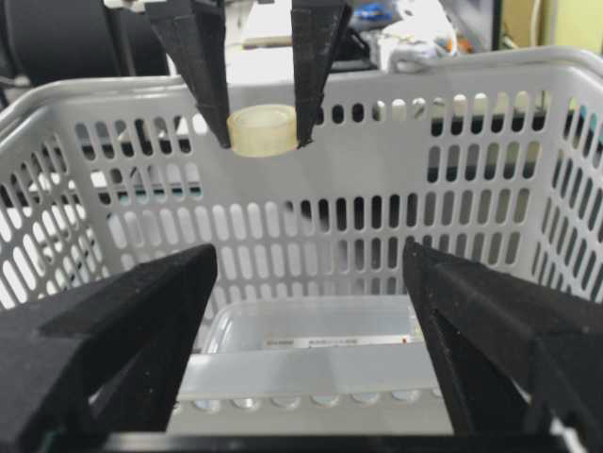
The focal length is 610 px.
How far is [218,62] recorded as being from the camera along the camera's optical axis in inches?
9.04

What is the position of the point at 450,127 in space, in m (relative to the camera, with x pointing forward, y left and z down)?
(0.379, -0.095, -0.066)

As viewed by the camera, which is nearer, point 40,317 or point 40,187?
point 40,317

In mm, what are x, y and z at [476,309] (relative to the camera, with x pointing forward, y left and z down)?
(110, -32, 13)

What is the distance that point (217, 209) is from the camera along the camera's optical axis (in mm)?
406

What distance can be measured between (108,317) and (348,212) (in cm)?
31.7

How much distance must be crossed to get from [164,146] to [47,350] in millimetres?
299

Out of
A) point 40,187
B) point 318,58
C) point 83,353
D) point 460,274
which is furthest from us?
point 40,187

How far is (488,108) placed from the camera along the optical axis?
1.224ft

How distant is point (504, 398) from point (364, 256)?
305 millimetres

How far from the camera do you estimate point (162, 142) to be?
1.211 ft

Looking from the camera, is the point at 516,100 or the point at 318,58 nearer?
the point at 318,58

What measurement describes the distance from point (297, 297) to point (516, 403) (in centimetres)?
32.1

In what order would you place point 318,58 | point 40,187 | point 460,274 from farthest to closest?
point 40,187 → point 318,58 → point 460,274

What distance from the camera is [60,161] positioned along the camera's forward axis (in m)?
0.385

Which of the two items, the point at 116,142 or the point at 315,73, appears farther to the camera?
the point at 116,142

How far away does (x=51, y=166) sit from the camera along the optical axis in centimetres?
37.5

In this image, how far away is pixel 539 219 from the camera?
0.398 metres

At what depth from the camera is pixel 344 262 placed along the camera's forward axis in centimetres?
42.4

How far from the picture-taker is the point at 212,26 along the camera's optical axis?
227mm

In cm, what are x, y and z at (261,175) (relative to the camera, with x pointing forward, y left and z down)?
(39.3, 2.3, -3.9)

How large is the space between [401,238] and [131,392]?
12.40 inches
